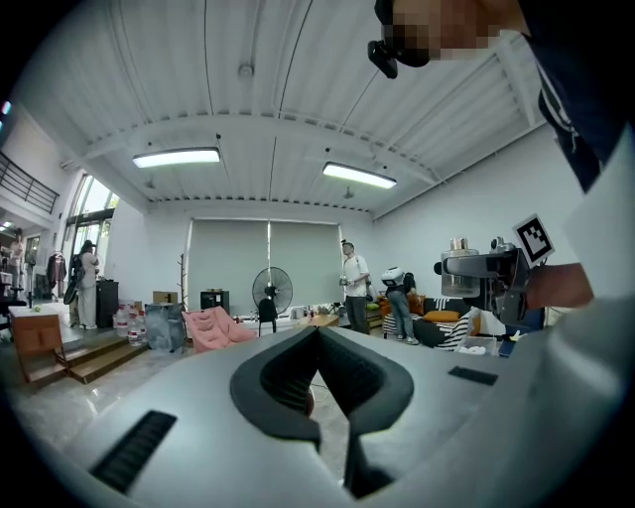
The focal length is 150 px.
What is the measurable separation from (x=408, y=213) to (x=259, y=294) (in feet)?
11.696

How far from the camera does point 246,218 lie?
3.118 meters

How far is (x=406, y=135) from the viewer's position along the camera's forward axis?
1.527m

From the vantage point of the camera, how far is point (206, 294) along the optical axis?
2.102 m

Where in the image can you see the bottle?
(457, 287)

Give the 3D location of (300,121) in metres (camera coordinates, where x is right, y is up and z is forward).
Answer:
(-0.192, 1.526, 1.396)

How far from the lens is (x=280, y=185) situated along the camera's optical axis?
2.651 meters

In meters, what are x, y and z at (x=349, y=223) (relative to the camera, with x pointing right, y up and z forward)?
(0.872, 0.783, 3.867)

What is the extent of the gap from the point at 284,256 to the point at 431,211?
3307 mm

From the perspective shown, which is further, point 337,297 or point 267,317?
point 337,297

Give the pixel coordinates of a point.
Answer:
(319, 334)

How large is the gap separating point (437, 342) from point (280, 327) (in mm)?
2803

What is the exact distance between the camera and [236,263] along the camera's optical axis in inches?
119.49

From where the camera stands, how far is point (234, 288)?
293.9 centimetres

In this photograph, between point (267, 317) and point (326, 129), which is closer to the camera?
point (326, 129)

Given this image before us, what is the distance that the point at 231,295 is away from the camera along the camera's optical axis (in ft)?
9.493

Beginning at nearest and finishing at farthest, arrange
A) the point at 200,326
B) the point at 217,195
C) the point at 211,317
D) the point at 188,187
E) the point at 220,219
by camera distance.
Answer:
the point at 200,326 → the point at 211,317 → the point at 188,187 → the point at 217,195 → the point at 220,219

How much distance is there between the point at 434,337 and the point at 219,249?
424.2cm

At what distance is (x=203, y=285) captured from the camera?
2.728m
